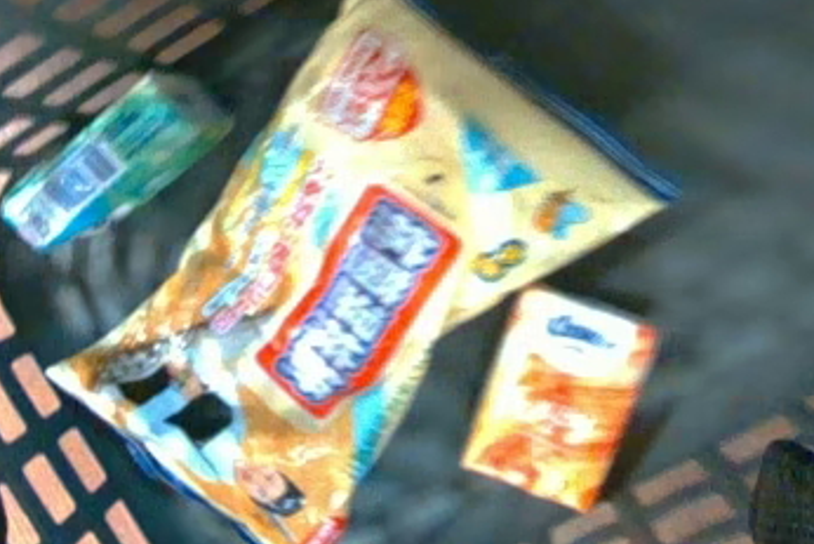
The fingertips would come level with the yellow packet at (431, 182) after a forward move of 148 mm.
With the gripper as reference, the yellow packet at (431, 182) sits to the right.
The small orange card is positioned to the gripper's right.
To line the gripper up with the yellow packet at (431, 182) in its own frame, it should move 15 mm to the right and 22 mm down.
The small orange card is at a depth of 278 mm.
